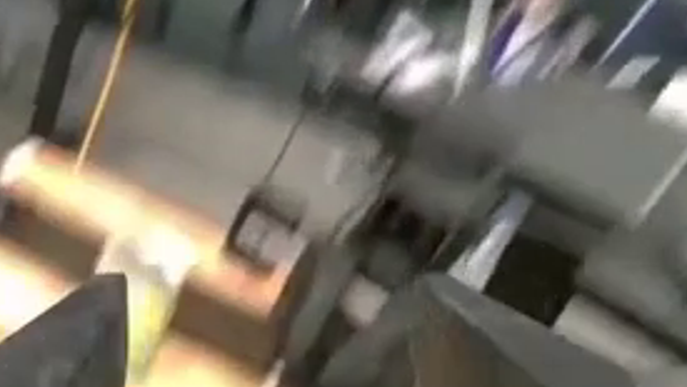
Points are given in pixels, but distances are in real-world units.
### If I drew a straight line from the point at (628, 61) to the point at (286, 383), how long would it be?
about 20.8 in

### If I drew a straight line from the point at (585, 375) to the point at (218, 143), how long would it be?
about 103.6 in

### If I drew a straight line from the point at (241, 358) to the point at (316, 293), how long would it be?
about 9.6 in

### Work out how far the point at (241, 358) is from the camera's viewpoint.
about 26.8 in

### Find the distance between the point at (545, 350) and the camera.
about 3.4 in

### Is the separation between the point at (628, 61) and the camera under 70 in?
yes

